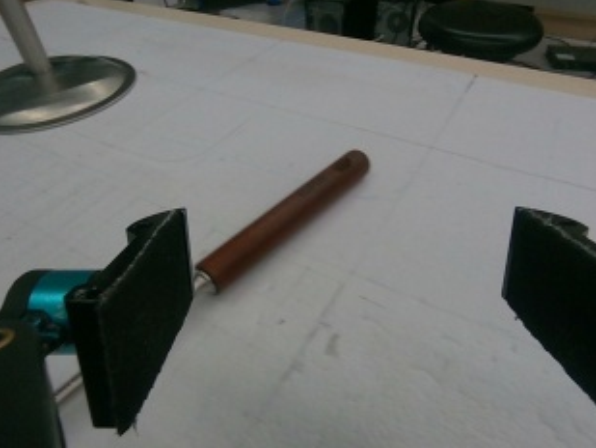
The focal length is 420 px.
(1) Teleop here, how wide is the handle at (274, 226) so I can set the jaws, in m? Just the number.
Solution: 0.016
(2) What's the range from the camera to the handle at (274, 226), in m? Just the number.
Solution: 0.208
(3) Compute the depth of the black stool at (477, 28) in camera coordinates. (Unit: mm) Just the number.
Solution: 1016
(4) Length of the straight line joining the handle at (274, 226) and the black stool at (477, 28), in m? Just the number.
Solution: 1.028
